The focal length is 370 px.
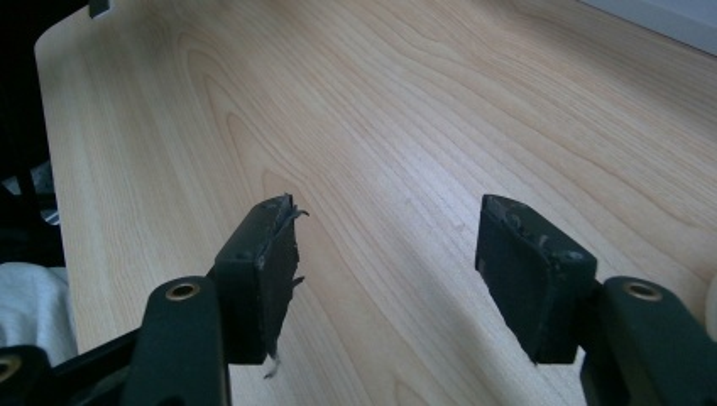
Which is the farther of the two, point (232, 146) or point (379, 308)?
point (232, 146)

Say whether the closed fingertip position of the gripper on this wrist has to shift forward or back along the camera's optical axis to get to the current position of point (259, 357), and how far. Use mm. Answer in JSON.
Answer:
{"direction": "back", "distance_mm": 41}

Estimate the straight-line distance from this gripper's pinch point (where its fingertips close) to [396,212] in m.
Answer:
0.063

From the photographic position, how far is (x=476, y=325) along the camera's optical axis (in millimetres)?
144

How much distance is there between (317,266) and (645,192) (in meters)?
0.144

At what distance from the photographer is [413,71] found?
0.215 meters

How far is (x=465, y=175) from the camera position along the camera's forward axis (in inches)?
6.91

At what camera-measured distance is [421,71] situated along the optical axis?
214mm

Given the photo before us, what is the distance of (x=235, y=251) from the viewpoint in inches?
2.74

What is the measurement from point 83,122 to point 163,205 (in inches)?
4.92

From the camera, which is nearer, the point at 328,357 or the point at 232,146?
the point at 328,357

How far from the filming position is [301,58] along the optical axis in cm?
24.6

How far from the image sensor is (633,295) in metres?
0.065

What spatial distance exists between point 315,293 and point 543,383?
95 millimetres

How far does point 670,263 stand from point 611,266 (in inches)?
0.78

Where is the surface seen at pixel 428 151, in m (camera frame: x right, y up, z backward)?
(0.036, 0.026, -0.187)

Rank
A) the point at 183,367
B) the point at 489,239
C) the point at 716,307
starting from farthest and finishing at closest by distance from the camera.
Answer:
the point at 716,307 > the point at 489,239 > the point at 183,367

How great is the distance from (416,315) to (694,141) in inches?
5.54

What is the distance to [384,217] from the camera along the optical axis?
0.175 meters

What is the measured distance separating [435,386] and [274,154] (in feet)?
0.471

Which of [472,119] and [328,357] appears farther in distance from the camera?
[472,119]

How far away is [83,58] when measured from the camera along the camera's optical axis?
1.043 feet

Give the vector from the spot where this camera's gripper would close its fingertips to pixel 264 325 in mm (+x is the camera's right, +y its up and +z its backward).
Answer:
(-27, -17, 42)

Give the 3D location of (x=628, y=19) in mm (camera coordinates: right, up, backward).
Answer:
(145, 98, -195)

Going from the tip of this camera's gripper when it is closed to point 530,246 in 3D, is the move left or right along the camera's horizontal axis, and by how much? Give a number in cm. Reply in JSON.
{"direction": "right", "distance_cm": 2.7}

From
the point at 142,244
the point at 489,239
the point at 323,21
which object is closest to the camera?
the point at 489,239

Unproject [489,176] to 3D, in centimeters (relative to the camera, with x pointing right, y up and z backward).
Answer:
(6.2, 1.2, -17.2)
